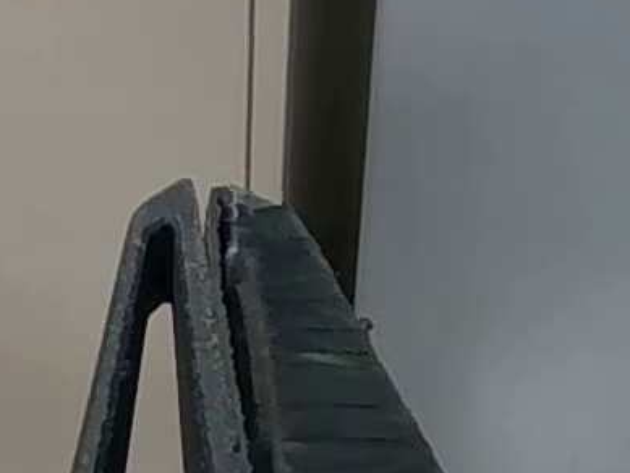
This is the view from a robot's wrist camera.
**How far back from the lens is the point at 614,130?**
0.457 m.

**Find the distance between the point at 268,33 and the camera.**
That's 0.548 m.

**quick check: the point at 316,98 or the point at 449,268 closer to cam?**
The point at 449,268.

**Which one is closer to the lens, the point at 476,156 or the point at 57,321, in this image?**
It's the point at 476,156.

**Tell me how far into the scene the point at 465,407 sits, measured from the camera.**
I'd say 0.527 m.

